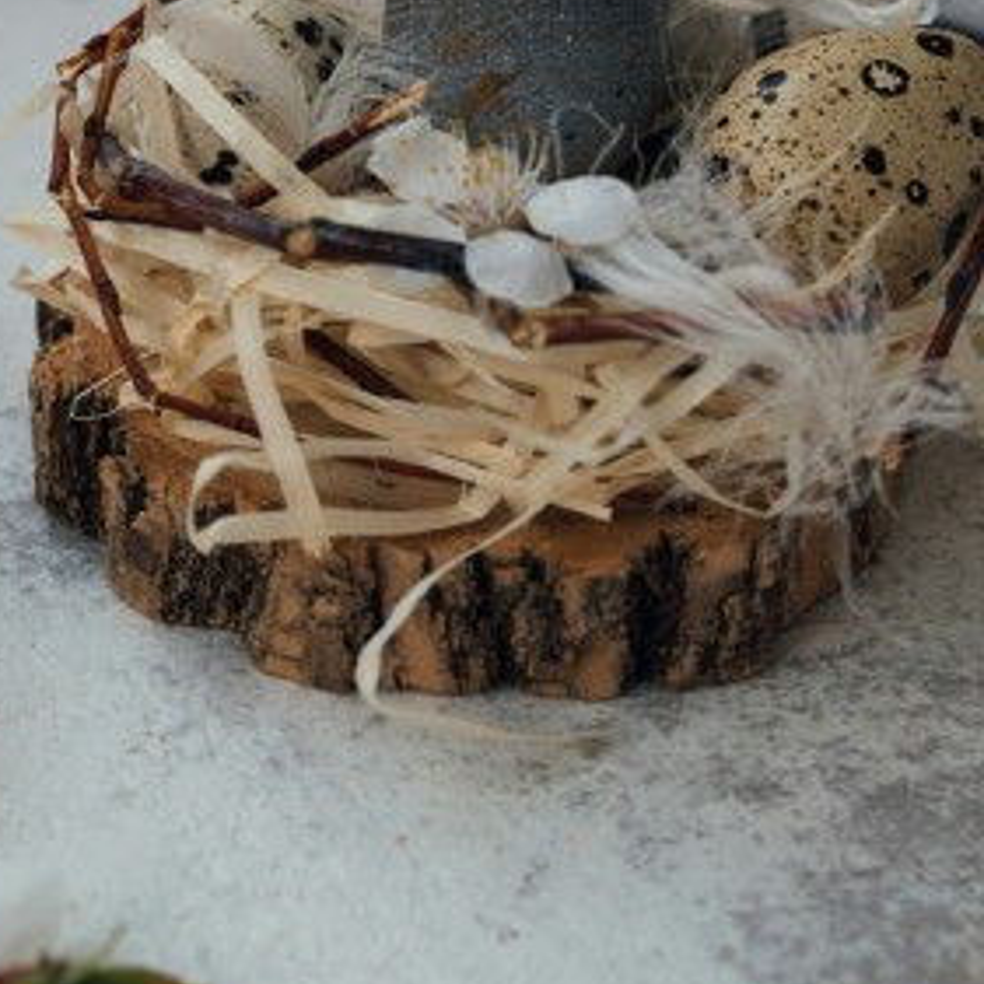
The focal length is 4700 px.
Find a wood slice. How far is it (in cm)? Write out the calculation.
Position in the image: (474, 614)
Opposite edges: (40, 495), (803, 614)
Apparent size = sqrt((803 - 40)^2 + (614 - 495)^2) = 772 px
Physical size ≈ 7.1 cm
Depth = focal length * physical size / apparent size = 4700 * 7.1 / 772 = 43.2 cm
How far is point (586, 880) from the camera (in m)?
0.414
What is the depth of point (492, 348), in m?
0.416
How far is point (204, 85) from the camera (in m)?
0.430
